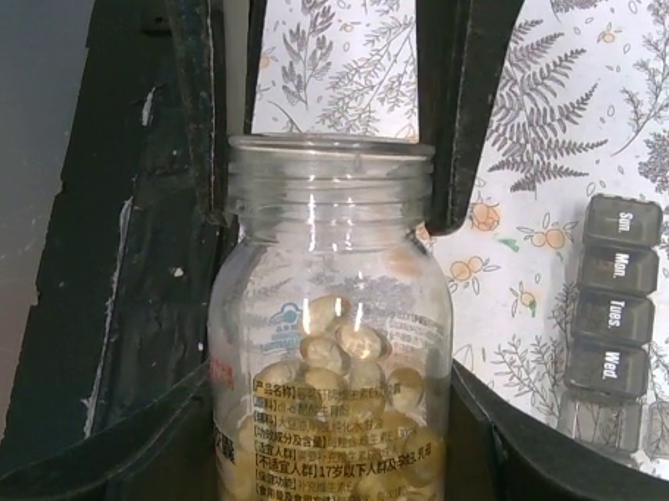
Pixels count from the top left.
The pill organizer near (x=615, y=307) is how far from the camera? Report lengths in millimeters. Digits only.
305
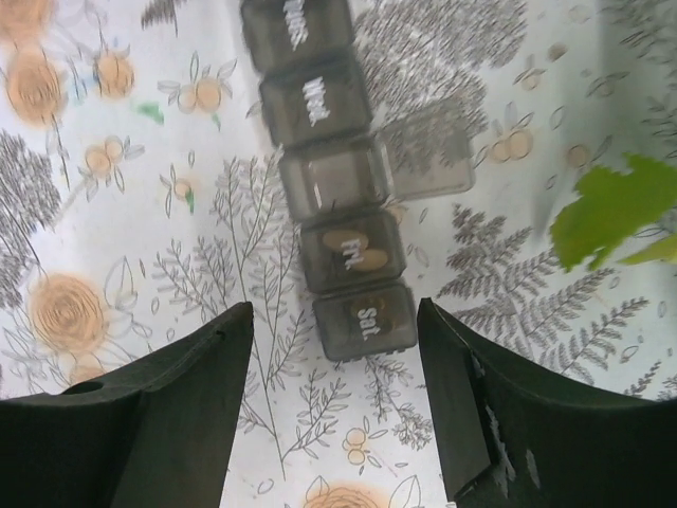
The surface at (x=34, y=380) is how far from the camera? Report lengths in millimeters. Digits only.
211
